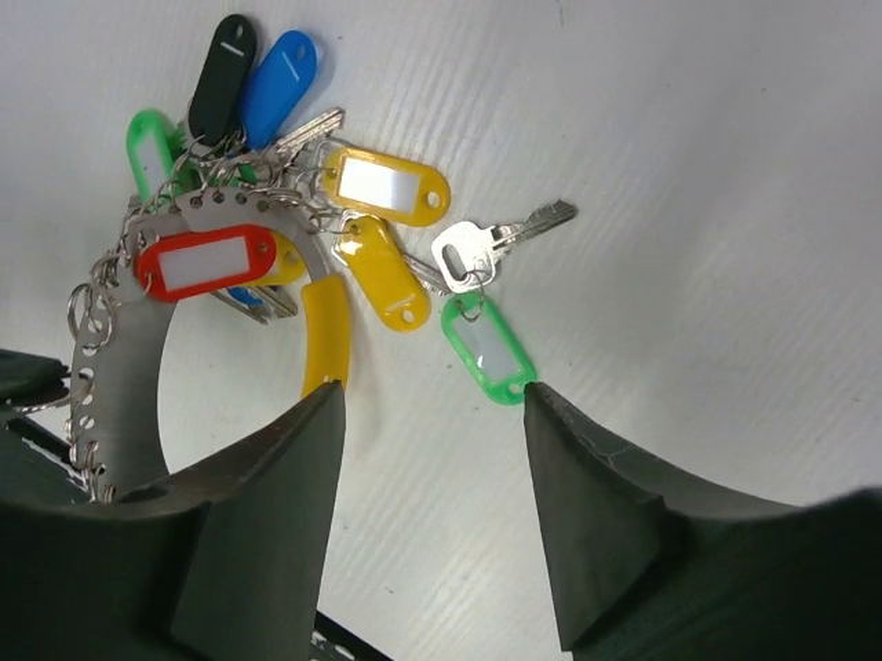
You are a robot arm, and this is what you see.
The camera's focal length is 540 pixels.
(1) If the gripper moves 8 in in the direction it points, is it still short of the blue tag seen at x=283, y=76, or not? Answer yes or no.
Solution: no
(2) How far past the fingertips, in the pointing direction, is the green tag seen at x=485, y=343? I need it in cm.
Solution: 4.7 cm
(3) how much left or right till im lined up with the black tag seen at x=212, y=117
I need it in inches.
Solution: left by 3.3 in
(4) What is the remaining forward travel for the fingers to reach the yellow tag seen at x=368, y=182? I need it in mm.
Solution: 87 mm
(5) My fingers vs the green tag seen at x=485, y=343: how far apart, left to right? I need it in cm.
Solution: right by 1.9 cm
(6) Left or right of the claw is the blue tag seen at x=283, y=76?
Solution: left
